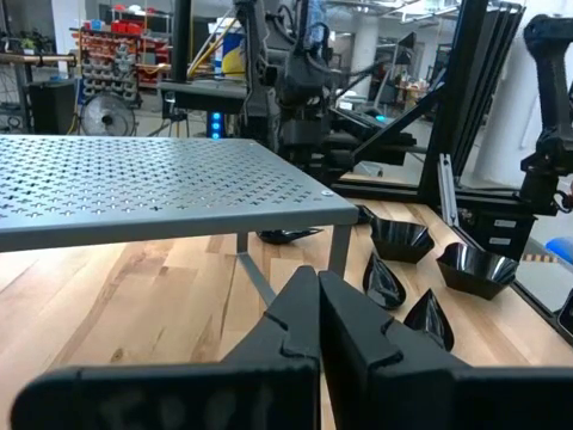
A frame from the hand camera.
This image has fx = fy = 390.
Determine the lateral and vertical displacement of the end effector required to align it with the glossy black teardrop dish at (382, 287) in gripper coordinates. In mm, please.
In the tool frame, pointing the fingers straight at the glossy black teardrop dish at (382, 287) calls for a shift of 100 mm right and 172 mm down.

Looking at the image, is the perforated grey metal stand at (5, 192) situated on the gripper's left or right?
It's left for the perforated grey metal stand at (5, 192).

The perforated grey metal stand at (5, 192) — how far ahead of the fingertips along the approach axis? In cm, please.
Close to 13.0 cm.

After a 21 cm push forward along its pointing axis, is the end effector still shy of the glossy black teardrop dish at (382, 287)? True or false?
True

